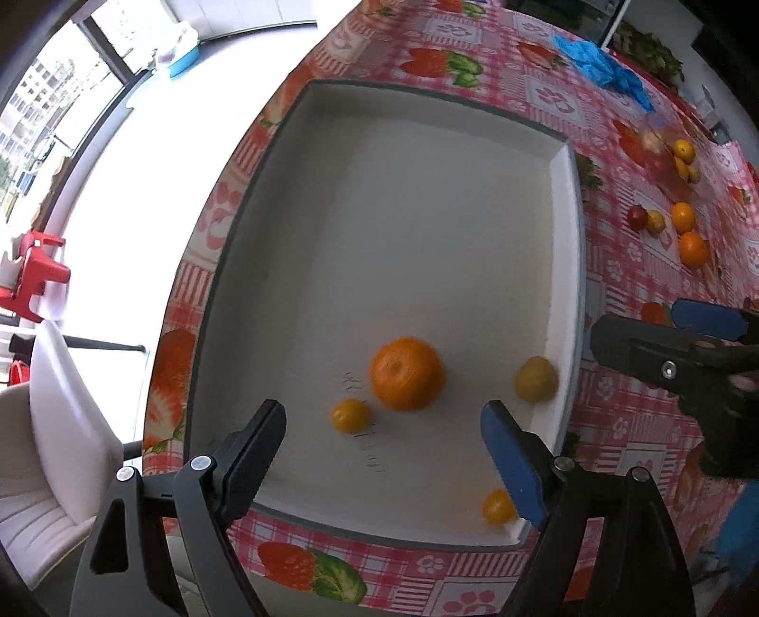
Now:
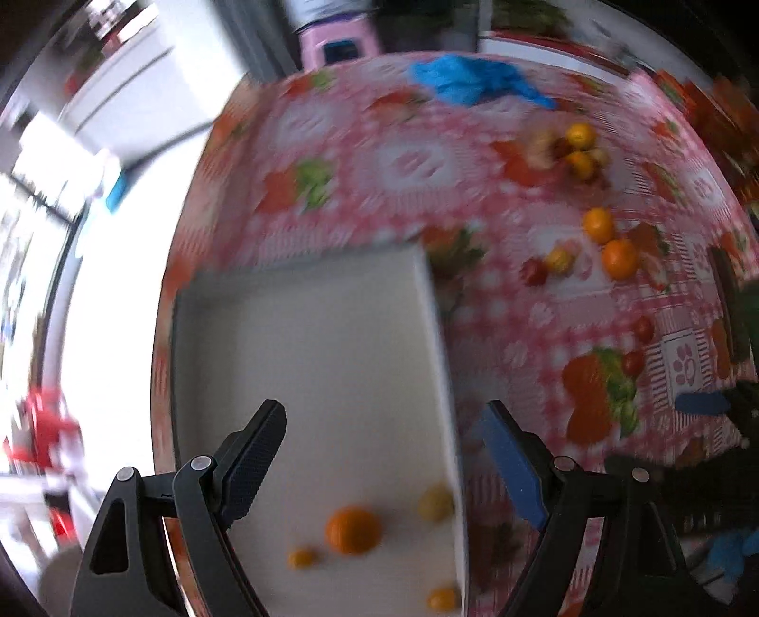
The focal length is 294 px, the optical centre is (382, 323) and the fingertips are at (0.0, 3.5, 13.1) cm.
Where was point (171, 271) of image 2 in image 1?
[300, 73]
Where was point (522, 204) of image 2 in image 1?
[630, 171]
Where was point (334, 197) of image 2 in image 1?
[483, 86]
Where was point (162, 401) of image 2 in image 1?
[236, 185]
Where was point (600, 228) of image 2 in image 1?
[685, 217]
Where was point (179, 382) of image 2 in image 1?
[268, 167]
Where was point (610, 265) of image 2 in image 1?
[685, 250]
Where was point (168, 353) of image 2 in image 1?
[269, 138]
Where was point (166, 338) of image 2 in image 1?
[273, 121]
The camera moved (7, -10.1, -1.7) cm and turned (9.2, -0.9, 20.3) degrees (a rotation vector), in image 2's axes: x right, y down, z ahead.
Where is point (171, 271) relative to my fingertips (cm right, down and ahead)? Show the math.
Match in image 1: (300, 73)
Lens distortion: too large to triangulate
Depth by eye: about 24.3 cm
Right of the camera: about -21.7 cm
Down from the camera: about -5.3 cm
From the fingertips = (right, down, depth) - fingertips = (-21.7, -5.3, 24.3) - (0.0, 3.5, 13.1) = (-21.7, -8.8, 11.2) cm
Between the fingers? no
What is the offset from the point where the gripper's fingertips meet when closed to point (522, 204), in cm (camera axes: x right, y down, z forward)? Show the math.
Match in image 1: (630, 171)
Lens distortion: too large to triangulate
Depth by eye: about 24.0 cm
Right of the camera: about 13.4 cm
Down from the camera: about -11.3 cm
From the fingertips = (right, down, depth) - fingertips = (13.4, -11.3, 24.0) - (0.0, 3.5, 13.1) = (13.4, -14.8, 10.9) cm
Between the fingers? no
